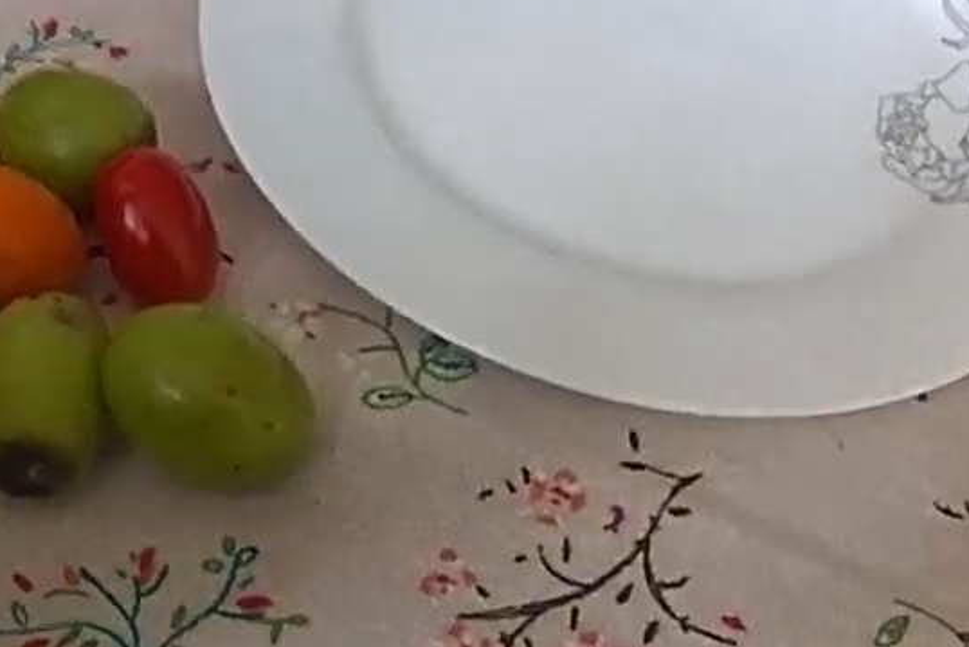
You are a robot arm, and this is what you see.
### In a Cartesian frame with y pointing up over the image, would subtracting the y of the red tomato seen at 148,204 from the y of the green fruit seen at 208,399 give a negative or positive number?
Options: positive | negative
negative

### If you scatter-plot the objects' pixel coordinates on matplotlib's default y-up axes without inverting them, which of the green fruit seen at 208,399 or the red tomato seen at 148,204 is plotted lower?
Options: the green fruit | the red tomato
the red tomato

